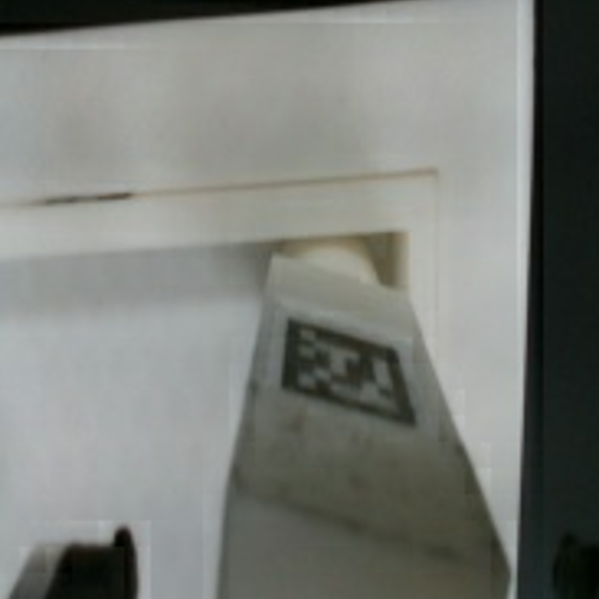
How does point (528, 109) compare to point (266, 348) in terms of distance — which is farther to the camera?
point (528, 109)

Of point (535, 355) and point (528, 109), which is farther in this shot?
point (535, 355)

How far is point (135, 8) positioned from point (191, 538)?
0.285 ft

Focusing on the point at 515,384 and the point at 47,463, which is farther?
the point at 47,463

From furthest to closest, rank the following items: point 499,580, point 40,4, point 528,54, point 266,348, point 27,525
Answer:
1. point 27,525
2. point 40,4
3. point 528,54
4. point 266,348
5. point 499,580

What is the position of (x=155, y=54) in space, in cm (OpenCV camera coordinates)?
(-3.0, -2.9, 11.1)

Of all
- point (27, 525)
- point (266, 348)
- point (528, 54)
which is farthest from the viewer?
point (27, 525)

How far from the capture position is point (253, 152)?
0.113 m

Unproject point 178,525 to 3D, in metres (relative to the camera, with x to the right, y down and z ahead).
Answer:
(-0.037, 0.038, 0.157)

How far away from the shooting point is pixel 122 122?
11.3 centimetres

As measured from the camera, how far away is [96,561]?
78 mm

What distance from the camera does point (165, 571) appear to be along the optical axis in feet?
0.524

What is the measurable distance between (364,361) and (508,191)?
0.048 metres

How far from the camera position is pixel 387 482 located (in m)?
0.063

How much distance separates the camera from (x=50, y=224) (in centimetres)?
11.8

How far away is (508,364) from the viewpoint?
0.119 meters

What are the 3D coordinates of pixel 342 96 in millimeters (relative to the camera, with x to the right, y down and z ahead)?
(9, -25, 111)

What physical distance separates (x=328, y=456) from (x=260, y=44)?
6.3cm

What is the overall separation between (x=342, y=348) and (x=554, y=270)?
86mm

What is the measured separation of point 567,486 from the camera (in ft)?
0.504

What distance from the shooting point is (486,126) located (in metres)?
0.111

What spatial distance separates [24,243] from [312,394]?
0.080 metres
